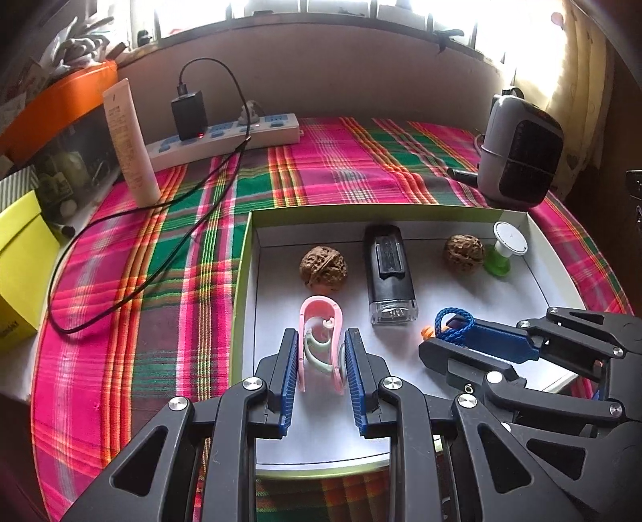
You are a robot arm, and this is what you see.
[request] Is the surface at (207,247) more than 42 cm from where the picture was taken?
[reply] nope
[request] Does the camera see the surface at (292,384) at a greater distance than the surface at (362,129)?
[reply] nope
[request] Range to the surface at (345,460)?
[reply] about 9.5 cm
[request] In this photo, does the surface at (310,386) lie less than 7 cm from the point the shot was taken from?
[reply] nope
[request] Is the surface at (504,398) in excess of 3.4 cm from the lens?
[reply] yep
